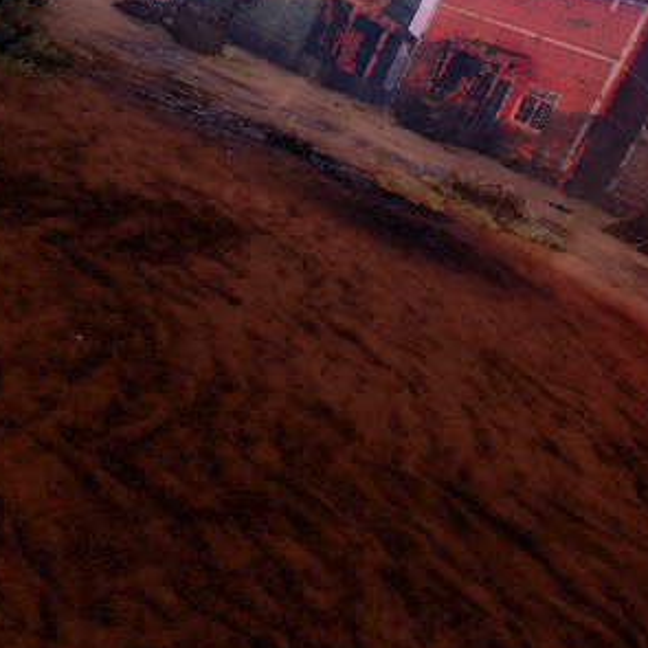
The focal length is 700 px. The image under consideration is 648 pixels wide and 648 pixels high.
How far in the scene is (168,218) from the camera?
426 cm

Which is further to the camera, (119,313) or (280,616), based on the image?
(119,313)

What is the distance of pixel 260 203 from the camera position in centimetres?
553

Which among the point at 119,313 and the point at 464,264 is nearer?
the point at 119,313

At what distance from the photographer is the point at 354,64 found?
31.5 meters

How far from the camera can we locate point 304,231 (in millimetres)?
5370

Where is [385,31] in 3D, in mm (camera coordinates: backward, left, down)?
(-29814, -2788, -13101)

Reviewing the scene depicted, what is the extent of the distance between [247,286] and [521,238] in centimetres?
788

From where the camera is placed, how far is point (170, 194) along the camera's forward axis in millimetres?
4773

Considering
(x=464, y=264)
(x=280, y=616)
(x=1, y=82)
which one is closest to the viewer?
(x=280, y=616)

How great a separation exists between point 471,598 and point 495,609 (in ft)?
0.24

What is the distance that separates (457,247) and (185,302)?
195 inches

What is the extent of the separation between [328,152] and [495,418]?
720 cm

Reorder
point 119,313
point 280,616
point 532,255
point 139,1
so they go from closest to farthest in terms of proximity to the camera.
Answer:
1. point 280,616
2. point 119,313
3. point 532,255
4. point 139,1

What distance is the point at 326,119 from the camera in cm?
1415

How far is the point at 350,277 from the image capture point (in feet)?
16.0

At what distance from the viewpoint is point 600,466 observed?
151 inches

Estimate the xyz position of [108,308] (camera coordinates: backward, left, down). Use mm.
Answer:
(-2946, 905, -77)

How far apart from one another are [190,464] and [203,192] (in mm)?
3242

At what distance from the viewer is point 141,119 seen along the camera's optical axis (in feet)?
21.3

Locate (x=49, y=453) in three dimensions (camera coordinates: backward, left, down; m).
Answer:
(-2.02, 0.77, 0.34)

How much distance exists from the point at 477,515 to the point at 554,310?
455cm

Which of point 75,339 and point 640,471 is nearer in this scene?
point 75,339
